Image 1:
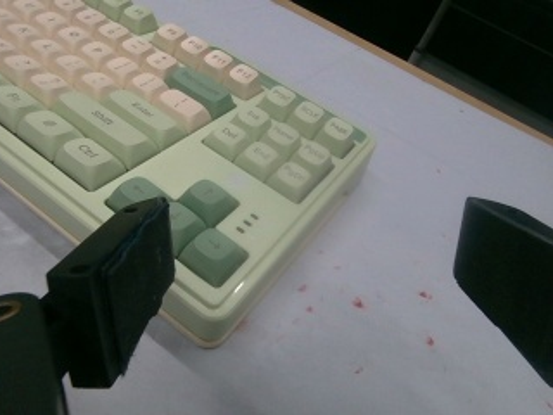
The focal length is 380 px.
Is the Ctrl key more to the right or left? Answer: left
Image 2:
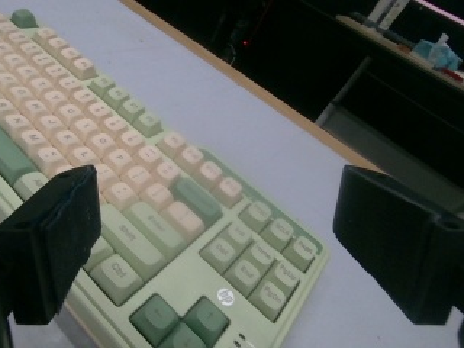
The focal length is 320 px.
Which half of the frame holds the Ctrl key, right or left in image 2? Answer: left
